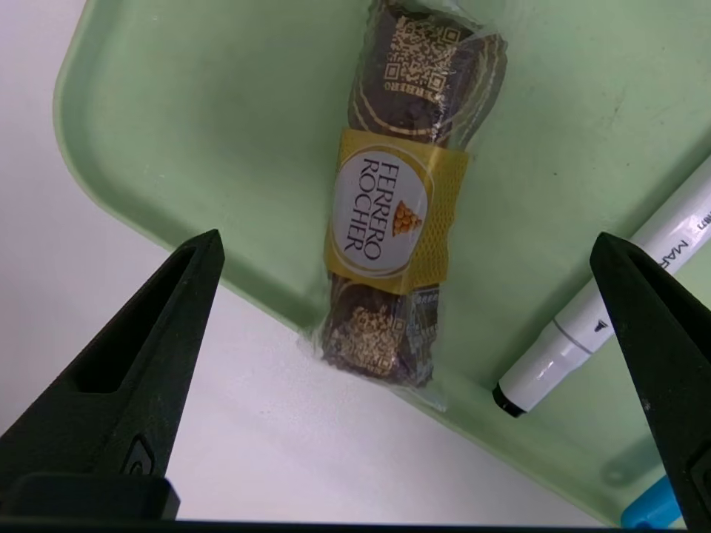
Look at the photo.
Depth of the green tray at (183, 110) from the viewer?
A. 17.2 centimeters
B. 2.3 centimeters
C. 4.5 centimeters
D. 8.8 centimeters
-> A.
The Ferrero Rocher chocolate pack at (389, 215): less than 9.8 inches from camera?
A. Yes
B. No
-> A.
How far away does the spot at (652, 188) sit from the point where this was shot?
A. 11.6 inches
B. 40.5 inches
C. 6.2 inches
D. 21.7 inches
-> C.
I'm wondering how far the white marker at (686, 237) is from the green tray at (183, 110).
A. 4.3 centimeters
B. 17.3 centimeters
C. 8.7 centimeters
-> B.
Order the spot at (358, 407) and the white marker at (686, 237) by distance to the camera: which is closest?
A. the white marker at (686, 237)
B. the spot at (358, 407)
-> A.
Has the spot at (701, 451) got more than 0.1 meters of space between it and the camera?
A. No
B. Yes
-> A.
